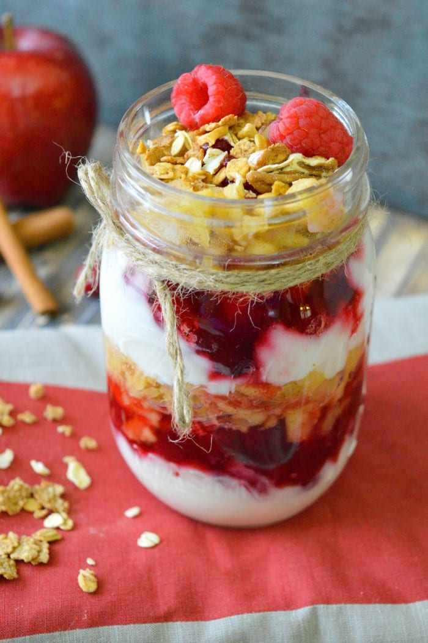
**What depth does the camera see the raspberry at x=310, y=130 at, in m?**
approx. 0.32 meters

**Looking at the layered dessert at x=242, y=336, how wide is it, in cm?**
approx. 8 centimeters

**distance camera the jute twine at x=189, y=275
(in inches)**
approx. 12 inches

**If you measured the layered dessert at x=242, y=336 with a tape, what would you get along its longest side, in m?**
approx. 0.13 meters

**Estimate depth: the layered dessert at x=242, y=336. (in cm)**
approx. 32 centimeters

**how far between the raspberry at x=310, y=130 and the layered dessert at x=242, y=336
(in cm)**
approx. 6 centimeters

